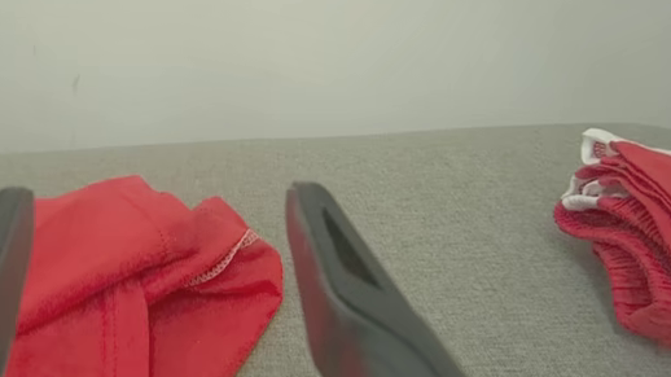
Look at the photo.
Query: In terms of distance from the camera, by what margin does the spot at [105, 4] exceed the spot at [547, 152] (cm)? No need to be exact. Tell me briefly.
Result: About 9 cm.
Query: Distance from the spot at [599, 320] to the garment located at [78, 320] (cm)? No need to be exact. Tell me briefly.
Result: 21 cm or so.
Query: Depth comparison between the garment located at [78, 320] and the spot at [422, 175]: which is farther? Tell me briefly.
Result: the spot at [422, 175]
Query: In terms of distance from the camera, by what margin does the spot at [599, 320] exceed the spot at [310, 270] (cm)? No need to be exact. Answer in a sentence.
Result: It's 19 cm deeper.
Query: checking depth order, the spot at [441, 197] or the spot at [16, 40] nearer the camera? Tell me briefly.
Result: The spot at [441, 197], I think.
Query: Please give distance of the spot at [16, 40] from the spot at [105, 4]. Report lengths in cm. No need to be exact. Answer in a sentence.
Result: My estimate is 9 cm.
